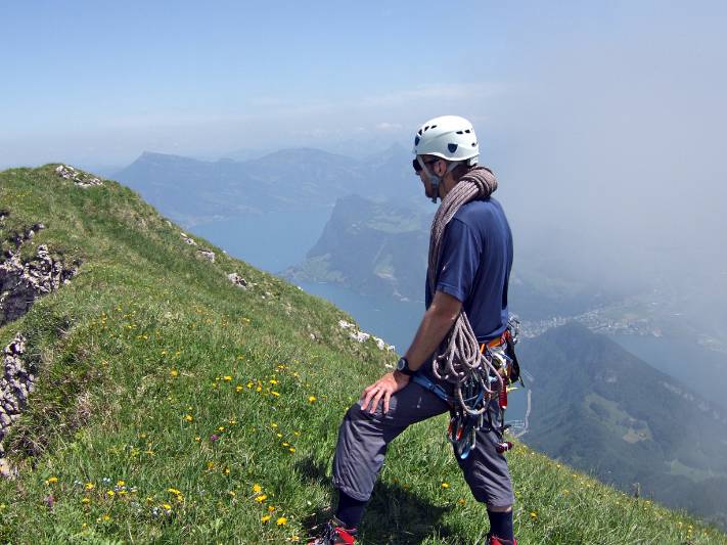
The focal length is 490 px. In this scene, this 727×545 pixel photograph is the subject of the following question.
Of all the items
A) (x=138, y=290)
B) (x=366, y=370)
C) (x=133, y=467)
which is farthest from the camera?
(x=366, y=370)

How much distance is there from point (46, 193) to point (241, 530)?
24.5m

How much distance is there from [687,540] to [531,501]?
201 centimetres

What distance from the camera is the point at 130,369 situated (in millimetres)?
6848

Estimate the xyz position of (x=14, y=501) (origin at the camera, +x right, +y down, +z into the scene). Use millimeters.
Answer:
(-2983, 1961, 4146)

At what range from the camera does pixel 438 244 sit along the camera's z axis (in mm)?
4098

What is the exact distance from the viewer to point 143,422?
18.5ft

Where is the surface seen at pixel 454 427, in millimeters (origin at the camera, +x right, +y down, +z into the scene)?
(804, 1373, 4306)

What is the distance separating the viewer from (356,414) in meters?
4.23

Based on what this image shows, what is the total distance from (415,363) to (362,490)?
115 cm

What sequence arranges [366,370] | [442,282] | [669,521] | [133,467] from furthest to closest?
[366,370], [669,521], [133,467], [442,282]

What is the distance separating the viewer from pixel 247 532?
416 centimetres

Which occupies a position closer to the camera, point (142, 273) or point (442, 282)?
point (442, 282)

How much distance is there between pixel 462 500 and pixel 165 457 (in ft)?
10.5

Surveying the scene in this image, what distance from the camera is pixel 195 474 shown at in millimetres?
4742

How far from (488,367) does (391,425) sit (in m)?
0.98

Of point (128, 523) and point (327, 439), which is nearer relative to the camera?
point (128, 523)

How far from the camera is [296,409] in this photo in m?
6.49

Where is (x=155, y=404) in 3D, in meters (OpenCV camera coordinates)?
(-2.56, 1.63, 5.99)

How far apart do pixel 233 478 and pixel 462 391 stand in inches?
98.3

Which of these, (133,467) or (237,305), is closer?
(133,467)

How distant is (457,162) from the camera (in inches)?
172

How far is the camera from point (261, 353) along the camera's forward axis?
821 cm
